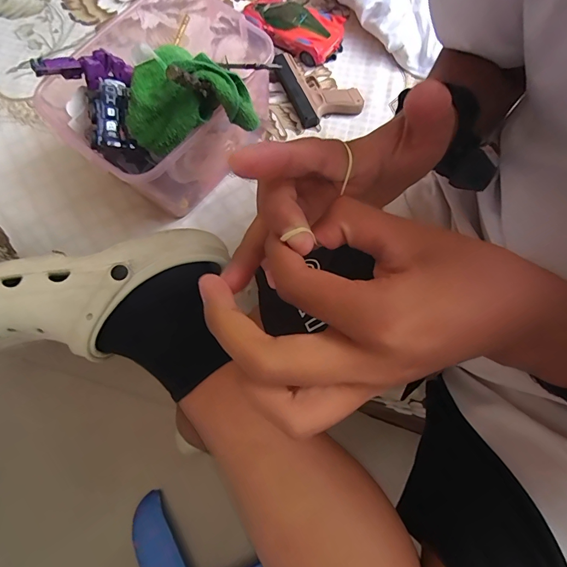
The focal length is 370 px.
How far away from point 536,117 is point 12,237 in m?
0.672

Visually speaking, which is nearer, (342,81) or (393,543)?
(393,543)

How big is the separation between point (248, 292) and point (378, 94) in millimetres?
385

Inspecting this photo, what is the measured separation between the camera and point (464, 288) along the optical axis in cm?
15.5

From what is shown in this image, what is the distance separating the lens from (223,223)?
541 millimetres

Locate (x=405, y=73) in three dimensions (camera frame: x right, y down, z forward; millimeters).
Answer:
(205, -352, 600)

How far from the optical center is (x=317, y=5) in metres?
0.647

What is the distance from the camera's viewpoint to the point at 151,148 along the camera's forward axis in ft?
1.365

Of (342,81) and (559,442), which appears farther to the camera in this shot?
(342,81)

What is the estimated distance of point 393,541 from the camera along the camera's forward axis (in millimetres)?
327

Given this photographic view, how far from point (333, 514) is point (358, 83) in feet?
1.972

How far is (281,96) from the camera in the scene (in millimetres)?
601

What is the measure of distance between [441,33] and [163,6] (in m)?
0.566

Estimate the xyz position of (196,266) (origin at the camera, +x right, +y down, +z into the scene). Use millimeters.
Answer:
(-91, -19, 395)

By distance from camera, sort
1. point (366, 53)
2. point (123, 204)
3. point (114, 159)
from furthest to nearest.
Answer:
point (366, 53), point (123, 204), point (114, 159)

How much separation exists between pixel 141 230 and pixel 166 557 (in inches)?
28.06

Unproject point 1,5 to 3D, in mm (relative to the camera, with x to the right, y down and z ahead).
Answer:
(-524, -519, 694)

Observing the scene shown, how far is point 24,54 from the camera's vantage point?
2.156 feet

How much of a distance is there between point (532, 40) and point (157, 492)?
1.012 meters

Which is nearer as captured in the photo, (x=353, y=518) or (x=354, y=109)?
(x=353, y=518)

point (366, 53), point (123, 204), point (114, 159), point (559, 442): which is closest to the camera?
point (559, 442)

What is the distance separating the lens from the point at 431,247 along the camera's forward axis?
16.2 centimetres

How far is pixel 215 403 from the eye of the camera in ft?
1.150
